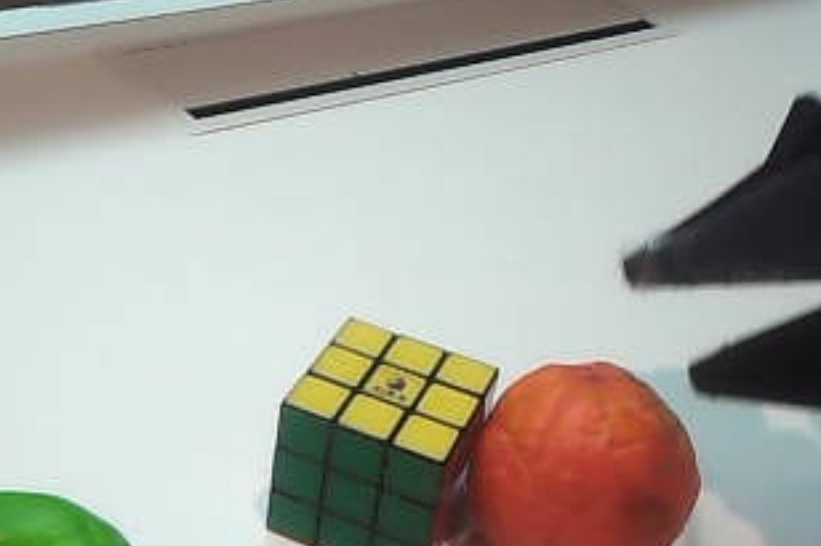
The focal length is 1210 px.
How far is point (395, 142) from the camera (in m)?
0.665
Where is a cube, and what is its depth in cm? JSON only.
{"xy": [382, 422], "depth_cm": 38.2}
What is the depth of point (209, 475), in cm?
43.8
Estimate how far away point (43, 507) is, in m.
0.325
